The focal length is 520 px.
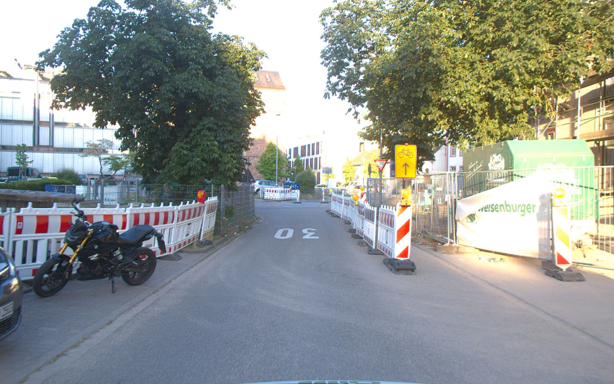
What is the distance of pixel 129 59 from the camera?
14238mm

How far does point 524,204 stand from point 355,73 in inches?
272

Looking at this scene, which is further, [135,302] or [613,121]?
[613,121]

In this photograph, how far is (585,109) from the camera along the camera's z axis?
19.5m

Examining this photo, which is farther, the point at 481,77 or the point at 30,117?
the point at 30,117

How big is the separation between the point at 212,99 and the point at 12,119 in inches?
2944

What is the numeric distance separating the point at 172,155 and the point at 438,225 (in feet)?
29.8

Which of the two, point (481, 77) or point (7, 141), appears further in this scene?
point (7, 141)

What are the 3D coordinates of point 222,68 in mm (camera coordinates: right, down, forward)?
(-2809, -3586, 16218)

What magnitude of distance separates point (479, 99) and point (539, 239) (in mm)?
5182

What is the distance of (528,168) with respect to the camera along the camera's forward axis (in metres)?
11.1

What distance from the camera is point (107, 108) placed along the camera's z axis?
602 inches

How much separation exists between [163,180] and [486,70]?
10.1 metres

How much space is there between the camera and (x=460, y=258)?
11.9 metres

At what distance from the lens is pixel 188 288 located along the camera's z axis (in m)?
7.97

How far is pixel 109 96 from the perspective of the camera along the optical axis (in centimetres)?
1735

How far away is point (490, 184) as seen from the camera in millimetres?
13172

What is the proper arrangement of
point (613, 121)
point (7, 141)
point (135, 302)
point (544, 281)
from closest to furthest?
point (135, 302), point (544, 281), point (613, 121), point (7, 141)

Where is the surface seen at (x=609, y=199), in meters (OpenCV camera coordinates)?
(10.26, 0.35, 17.80)

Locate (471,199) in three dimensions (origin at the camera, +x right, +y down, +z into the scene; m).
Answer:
(3.99, 0.25, 12.94)

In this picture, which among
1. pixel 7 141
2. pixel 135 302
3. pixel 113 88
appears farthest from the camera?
pixel 7 141

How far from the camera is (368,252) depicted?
1278 centimetres

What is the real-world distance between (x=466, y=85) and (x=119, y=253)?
986cm
